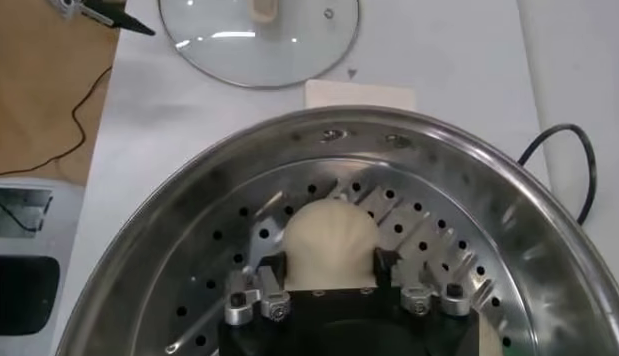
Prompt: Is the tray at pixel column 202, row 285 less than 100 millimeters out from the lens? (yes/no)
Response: No.

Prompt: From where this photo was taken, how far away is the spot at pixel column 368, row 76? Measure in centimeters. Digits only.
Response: 46.4

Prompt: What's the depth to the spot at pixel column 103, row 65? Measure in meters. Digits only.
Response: 1.223

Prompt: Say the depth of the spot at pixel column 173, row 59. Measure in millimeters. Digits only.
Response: 436

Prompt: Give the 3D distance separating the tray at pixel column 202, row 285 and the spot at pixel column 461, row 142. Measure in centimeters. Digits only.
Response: 19.5

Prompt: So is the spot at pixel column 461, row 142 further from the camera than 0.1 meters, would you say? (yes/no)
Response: Yes.

